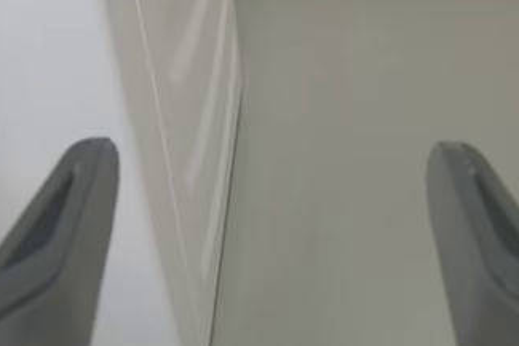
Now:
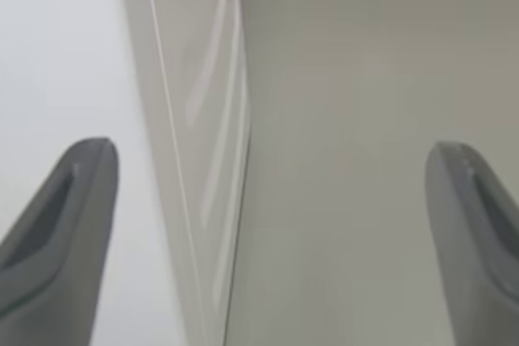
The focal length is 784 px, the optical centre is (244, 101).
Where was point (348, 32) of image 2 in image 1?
out of view
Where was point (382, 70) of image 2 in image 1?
[378, 33]
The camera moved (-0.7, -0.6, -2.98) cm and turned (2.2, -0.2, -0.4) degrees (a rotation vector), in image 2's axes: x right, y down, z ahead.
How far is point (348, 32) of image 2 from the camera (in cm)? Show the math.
In image 1: out of view, so can't triangulate
Depth by eye ≈ 112.9 cm
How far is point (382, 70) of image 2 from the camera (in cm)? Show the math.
In image 1: (378, 33)
Lens distortion: small
With the camera's turn undone = (378, 33) rotated by (-2.2, 0.2, 0.4) degrees = (381, 64)
Shift in y = 64 - 70 = -6 px, too small to triangulate
Depth by eye ≈ 104.3 cm
